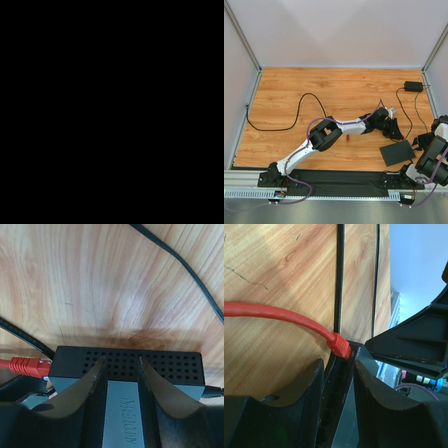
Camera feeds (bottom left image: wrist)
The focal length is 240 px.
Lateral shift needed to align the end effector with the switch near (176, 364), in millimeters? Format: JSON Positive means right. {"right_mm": 35}
